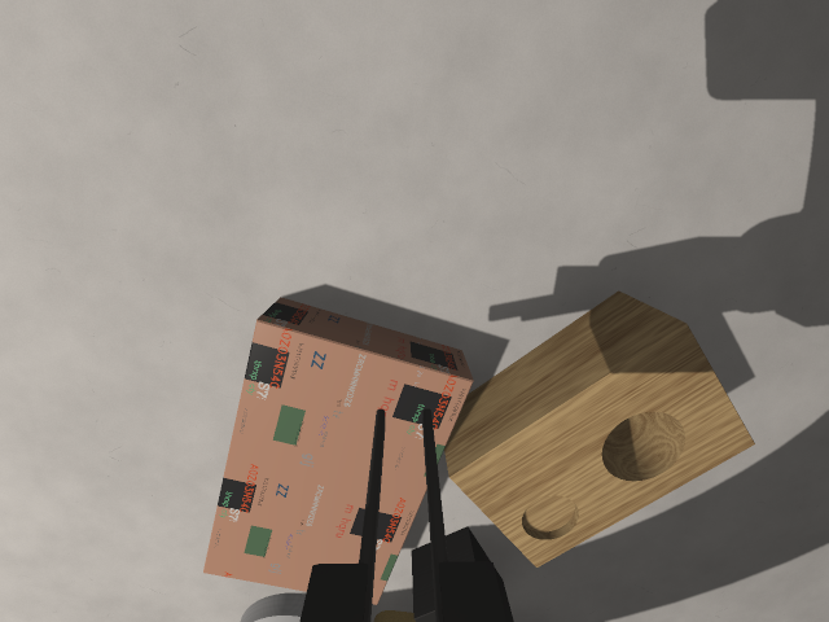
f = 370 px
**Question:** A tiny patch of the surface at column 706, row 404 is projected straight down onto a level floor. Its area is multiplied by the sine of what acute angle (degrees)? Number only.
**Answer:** 90

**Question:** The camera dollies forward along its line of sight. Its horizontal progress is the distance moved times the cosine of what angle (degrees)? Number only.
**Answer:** 71

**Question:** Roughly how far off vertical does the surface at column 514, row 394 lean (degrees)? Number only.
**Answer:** 0

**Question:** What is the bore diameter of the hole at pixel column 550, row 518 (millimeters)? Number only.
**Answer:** 34

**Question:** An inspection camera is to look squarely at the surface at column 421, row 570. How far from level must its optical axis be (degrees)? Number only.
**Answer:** 0

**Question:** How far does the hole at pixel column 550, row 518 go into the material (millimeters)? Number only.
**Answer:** 5

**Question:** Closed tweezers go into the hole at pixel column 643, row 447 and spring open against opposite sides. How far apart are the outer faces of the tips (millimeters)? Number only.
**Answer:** 46

